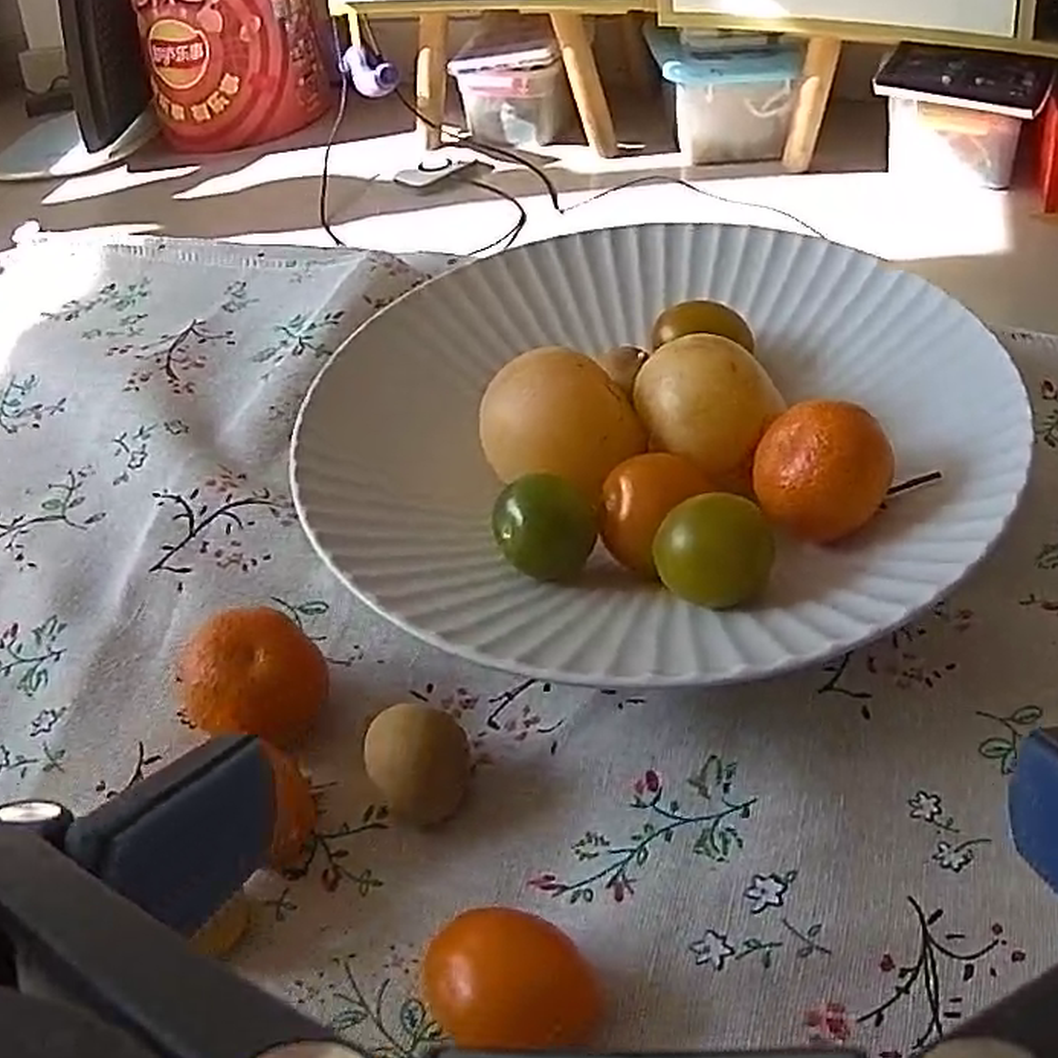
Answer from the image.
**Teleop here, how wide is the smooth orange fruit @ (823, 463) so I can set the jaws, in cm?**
~3 centimeters

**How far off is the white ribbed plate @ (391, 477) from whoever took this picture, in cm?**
~32 centimeters

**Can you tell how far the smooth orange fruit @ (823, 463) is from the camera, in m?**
~0.28 meters

